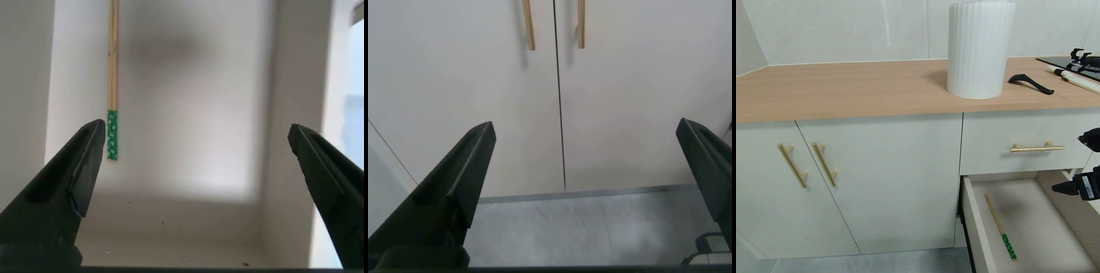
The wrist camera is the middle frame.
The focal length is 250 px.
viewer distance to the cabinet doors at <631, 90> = 47.2 cm.
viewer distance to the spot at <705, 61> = 42.7 cm.
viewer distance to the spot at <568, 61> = 42.7 cm.
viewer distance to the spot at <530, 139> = 54.5 cm.
